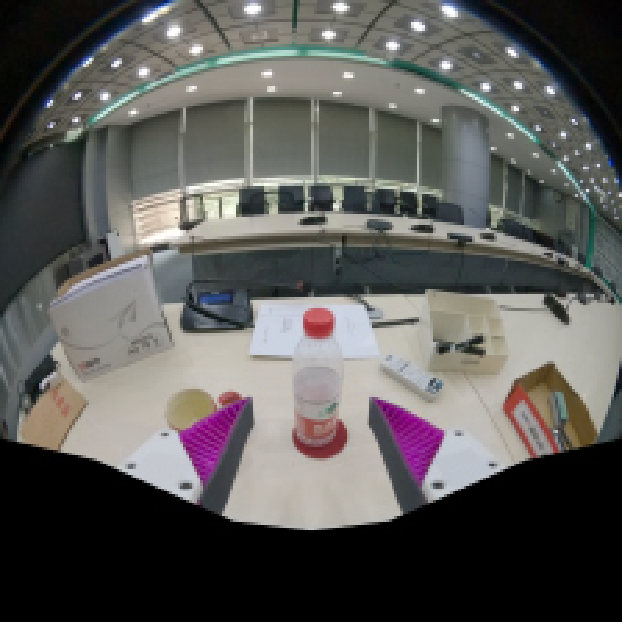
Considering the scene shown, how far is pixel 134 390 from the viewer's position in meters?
0.401

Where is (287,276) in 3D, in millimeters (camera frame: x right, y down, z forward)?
(-222, -294, 2119)

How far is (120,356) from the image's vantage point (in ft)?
1.453

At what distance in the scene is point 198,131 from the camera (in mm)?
3394

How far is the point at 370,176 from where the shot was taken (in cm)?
486.0

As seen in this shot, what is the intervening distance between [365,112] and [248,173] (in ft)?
9.875

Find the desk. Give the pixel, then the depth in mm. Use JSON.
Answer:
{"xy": [279, 473], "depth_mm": 295}

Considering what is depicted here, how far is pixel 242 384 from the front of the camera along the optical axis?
45.0 centimetres

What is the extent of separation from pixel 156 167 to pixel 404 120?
5701 mm

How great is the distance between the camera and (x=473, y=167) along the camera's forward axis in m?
2.970

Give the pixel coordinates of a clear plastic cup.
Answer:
(190,409)

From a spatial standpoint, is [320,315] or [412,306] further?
[412,306]

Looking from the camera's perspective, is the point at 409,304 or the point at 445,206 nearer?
the point at 409,304

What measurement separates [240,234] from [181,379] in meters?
1.346

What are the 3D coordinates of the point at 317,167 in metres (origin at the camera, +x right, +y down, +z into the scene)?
(0.114, -3.000, 4.519)

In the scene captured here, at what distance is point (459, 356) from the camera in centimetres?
44.6

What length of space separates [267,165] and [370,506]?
204.40 inches

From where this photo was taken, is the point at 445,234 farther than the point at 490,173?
No

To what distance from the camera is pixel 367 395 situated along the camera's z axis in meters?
0.431
